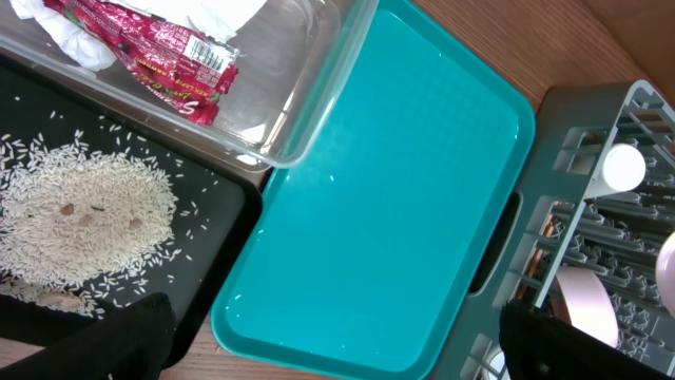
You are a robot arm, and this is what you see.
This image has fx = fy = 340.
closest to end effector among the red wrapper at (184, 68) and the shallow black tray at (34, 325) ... red wrapper
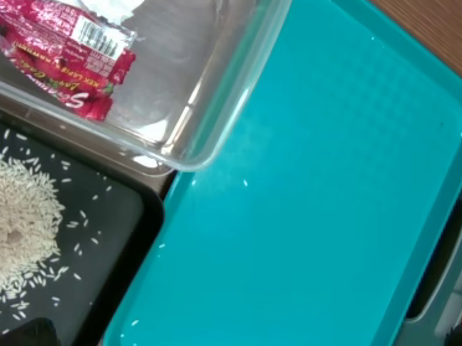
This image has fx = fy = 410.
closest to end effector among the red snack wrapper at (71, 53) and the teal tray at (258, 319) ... red snack wrapper
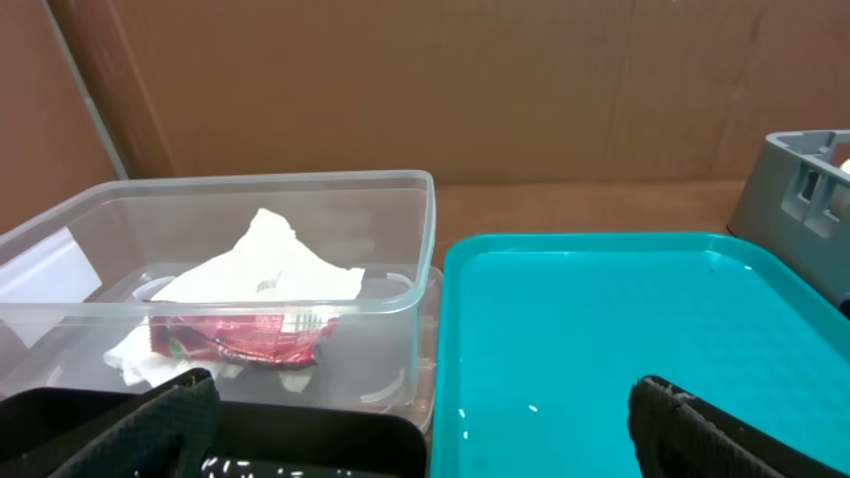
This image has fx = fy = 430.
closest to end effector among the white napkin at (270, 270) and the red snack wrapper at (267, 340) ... red snack wrapper
